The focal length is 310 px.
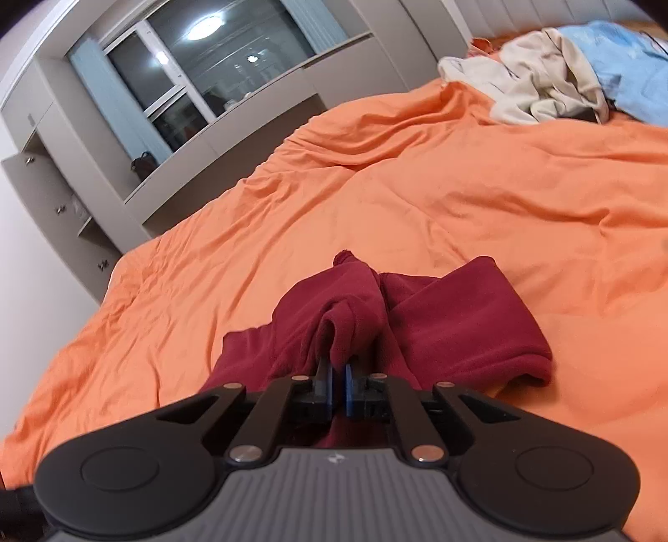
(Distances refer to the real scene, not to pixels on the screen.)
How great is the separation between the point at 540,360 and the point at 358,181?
0.582m

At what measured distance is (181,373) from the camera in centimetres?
45.9

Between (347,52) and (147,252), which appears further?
(347,52)

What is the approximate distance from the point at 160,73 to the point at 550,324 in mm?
2832

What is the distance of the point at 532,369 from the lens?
0.128 meters

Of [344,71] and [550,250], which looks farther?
[344,71]

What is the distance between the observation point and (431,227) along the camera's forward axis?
36.7cm

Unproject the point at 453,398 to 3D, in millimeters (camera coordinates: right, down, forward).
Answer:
(33, 30, 80)

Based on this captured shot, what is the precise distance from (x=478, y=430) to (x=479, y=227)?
31.3cm

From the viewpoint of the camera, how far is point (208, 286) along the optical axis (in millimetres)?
653

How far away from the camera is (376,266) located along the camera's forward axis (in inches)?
14.78

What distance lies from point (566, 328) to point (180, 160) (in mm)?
1952

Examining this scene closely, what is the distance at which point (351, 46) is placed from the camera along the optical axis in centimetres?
135.4

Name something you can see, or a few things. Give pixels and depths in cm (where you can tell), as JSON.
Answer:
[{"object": "orange bed cover", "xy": [459, 200], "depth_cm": 35.7}, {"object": "maroon garment", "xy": [418, 325]}]

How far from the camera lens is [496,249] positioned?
11.14 inches

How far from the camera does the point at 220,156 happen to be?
1.690 meters

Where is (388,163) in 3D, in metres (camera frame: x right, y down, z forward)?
(0.108, -0.272, 0.614)

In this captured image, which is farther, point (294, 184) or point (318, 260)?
point (294, 184)
